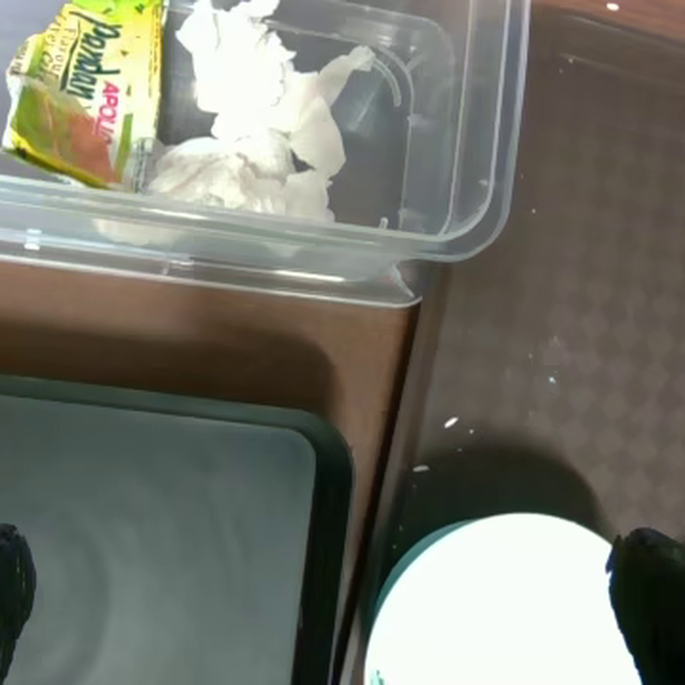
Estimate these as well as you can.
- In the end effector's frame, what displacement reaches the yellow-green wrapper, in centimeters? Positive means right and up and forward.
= [-9.8, 6.4, 21.0]
